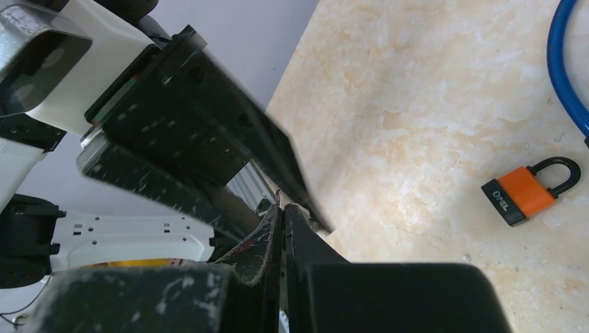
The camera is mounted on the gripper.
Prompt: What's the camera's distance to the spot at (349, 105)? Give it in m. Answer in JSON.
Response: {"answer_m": 0.497}

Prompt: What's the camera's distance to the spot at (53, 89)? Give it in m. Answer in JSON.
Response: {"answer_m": 0.125}

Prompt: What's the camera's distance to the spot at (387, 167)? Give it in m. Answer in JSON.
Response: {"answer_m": 0.416}

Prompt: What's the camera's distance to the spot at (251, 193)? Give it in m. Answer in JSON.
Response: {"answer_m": 0.679}

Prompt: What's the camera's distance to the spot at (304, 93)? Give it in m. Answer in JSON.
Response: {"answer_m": 0.596}

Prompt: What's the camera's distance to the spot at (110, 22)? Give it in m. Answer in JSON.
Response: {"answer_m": 0.124}

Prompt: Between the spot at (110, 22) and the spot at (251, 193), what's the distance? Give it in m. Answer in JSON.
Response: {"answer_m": 0.567}

